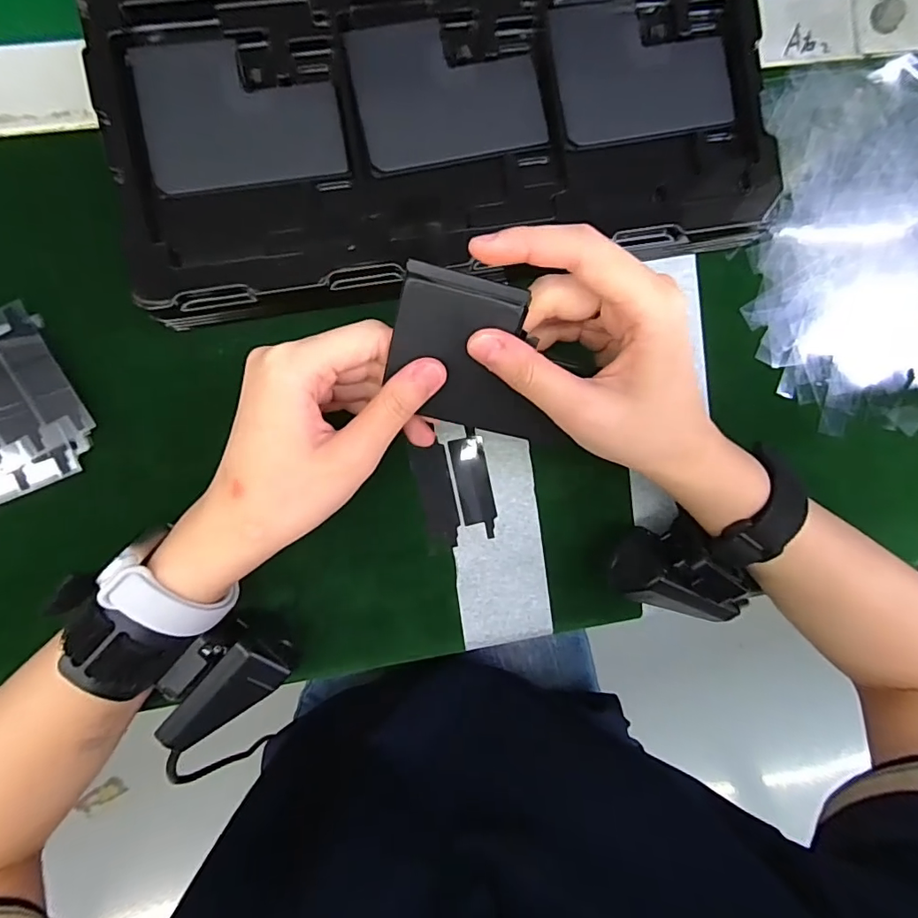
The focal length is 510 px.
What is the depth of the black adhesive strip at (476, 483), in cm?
28.5
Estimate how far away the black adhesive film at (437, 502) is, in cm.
28.4
